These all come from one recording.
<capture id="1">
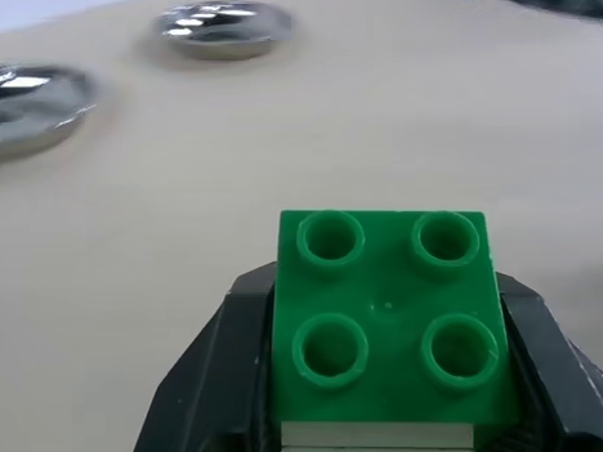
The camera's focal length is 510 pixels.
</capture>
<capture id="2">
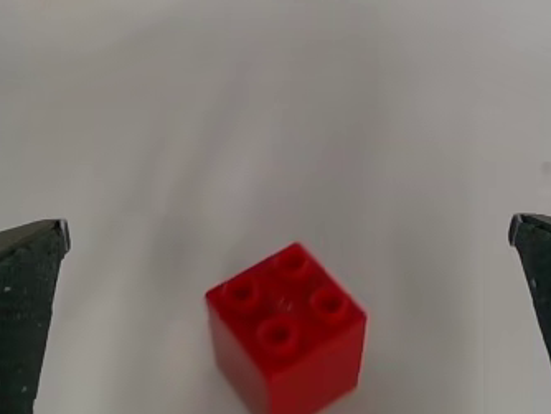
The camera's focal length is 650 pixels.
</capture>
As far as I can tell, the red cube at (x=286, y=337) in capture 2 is 163 millimeters from the camera.
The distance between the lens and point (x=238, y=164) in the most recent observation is 258 millimeters.
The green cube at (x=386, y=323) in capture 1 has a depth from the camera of 70 millimeters.
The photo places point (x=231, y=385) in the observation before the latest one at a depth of 62 millimeters.
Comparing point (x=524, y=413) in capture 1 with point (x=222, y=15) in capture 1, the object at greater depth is point (x=222, y=15) in capture 1.
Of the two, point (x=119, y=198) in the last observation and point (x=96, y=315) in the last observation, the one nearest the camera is point (x=96, y=315) in the last observation.
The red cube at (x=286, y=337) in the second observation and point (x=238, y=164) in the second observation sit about 109 millimeters from each other.
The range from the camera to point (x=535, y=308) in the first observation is 74 millimeters.
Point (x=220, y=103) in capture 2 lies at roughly 284 millimeters from the camera.
